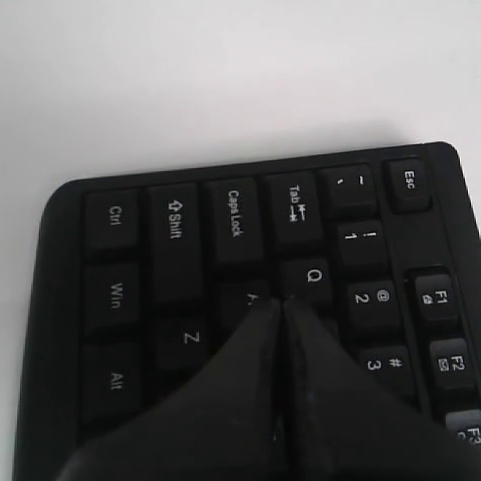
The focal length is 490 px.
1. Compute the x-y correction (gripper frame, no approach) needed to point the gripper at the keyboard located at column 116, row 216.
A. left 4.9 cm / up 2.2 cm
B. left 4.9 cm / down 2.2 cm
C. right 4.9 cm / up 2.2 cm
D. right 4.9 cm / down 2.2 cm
A
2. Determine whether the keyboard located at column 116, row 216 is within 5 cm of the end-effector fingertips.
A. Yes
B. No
B
